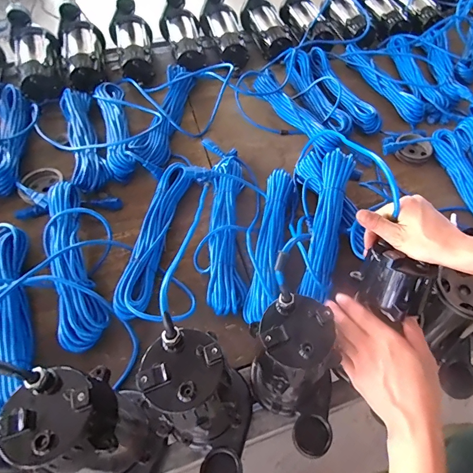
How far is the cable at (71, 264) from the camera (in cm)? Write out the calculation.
Opposite edges: (61, 181), (87, 350)
Real size ≈ 31.6 cm
Size in the image = √((87 − 61)² + (350 − 181)²) = 171 px
Focal length ≈ 360 px
Depth = focal length × real size ÷ size in the image = 360 × 31.6 ÷ 171 = 66.5 cm
